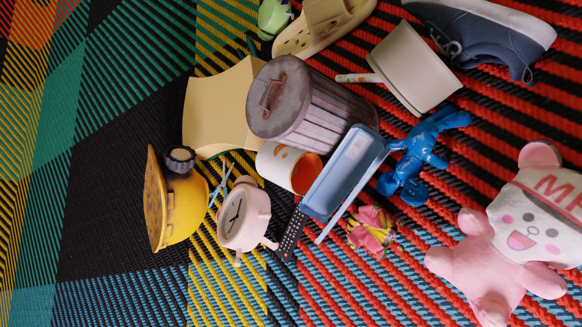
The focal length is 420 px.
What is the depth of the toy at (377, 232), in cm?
65.4
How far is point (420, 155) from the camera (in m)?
0.57
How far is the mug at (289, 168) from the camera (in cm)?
77.6
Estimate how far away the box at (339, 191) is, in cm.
65.3
